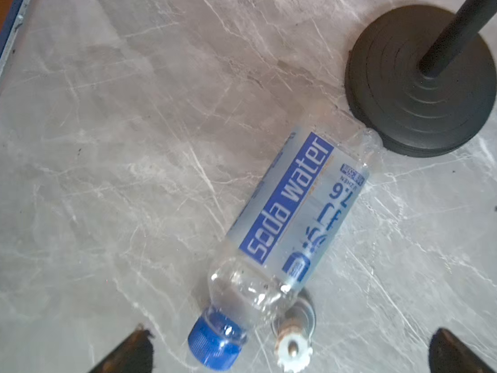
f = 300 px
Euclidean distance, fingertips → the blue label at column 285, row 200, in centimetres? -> 9 cm
